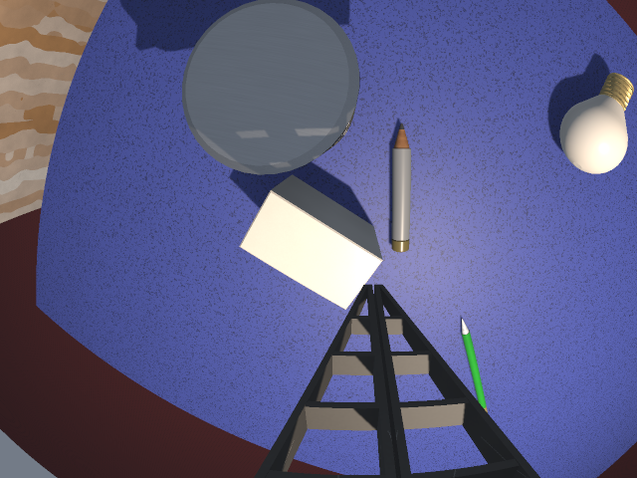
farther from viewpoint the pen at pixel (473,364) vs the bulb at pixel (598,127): The pen.
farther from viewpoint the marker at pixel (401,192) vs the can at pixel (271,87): The marker.
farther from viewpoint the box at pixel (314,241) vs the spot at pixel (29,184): The spot at pixel (29,184).
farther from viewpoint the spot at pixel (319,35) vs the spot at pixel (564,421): The spot at pixel (564,421).
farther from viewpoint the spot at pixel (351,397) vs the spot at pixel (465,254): The spot at pixel (351,397).
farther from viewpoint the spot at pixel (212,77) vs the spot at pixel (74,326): The spot at pixel (74,326).
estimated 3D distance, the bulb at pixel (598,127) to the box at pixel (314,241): 20 cm.
